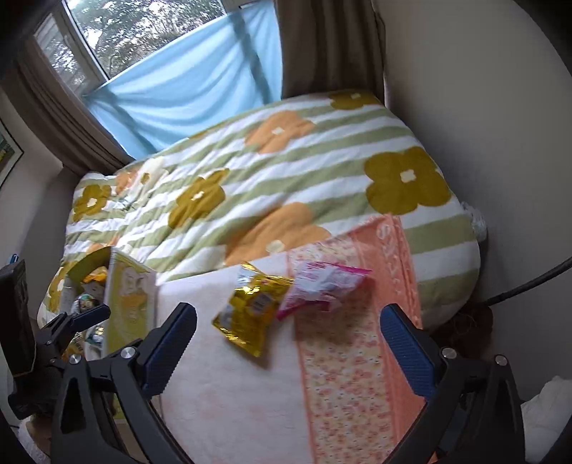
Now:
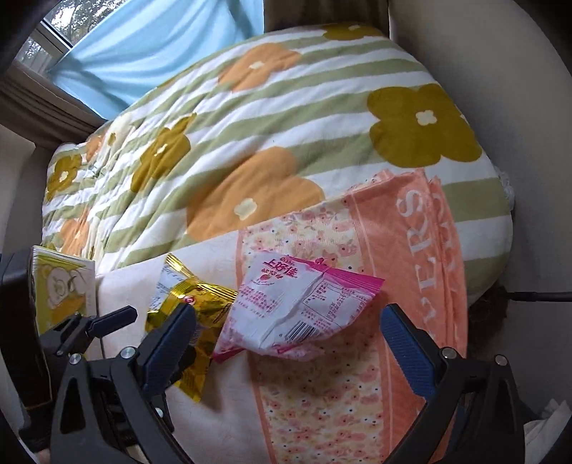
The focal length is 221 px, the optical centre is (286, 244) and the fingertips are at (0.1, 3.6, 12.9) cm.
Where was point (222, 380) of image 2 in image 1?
[274, 340]
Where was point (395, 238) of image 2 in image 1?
[377, 251]
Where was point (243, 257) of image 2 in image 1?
[291, 265]
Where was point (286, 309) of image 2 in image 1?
[323, 278]
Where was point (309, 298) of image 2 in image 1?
[334, 275]
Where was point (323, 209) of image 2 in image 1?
[336, 238]
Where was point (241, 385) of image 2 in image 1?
[288, 342]
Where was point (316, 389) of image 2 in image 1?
[337, 339]
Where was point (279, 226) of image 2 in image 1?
[312, 248]
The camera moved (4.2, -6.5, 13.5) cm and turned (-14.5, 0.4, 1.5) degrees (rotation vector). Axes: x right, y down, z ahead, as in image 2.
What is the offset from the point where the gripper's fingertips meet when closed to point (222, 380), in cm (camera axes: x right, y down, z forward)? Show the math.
Match in image 1: (274, 340)
Lens distortion: too large to triangulate
Estimated depth ≈ 16.7 cm
Right of the camera ≈ -5.9 cm
Down from the camera ≈ 12.4 cm
From the fingertips = (right, down, depth) - fingertips = (-5.9, 12.4, 16.7) - (0.1, 3.6, 12.9) = (-6.0, 8.8, 3.8) cm
Is that point where the fingertips would close? no
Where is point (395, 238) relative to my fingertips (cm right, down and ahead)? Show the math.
Match in image 1: (377, 251)
Lens distortion: small
Without the rotation = (377, 251) rotated by (14.5, -0.4, -1.5) degrees = (377, 192)
Parallax in y = 192 - 238 = -46 px
Pixels from centre = 192 - 244 = -52 px
Depth = (focal length · move down - pixels from centre · move ahead) / parallax = (221 · (-6.5) - (-52) · 13.5) / (-46) = (-1436.5 - (-702)) / (-46) = -734.5 / (-46) = 16.0 cm
Right of the camera ≈ 8.6 cm
Down from the camera ≈ -0.5 cm
From the fingertips = (right, down, depth) - fingertips = (8.6, -0.5, 16.0) - (0.1, 3.6, 12.9) = (8.5, -4.1, 3.1) cm
Is that point where the fingertips would close? no
